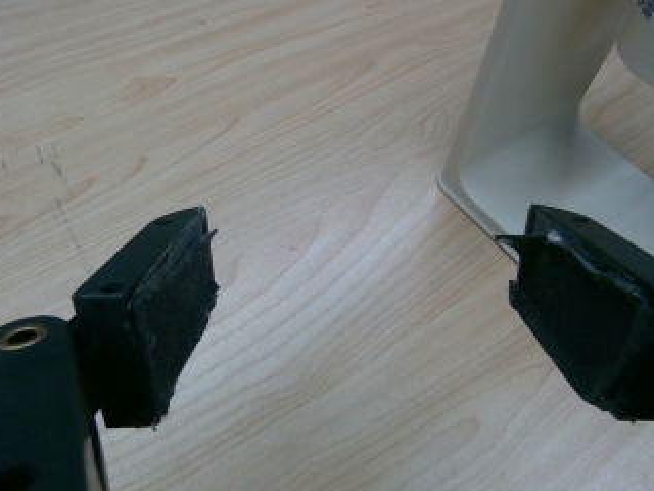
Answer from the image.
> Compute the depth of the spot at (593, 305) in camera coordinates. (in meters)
~0.08 meters
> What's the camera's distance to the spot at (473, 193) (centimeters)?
~25 centimeters
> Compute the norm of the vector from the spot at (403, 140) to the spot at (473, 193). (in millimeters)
~64 millimeters
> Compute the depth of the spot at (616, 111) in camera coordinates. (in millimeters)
~304 millimeters
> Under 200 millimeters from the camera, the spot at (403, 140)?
no
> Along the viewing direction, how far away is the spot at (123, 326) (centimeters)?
~7 centimeters
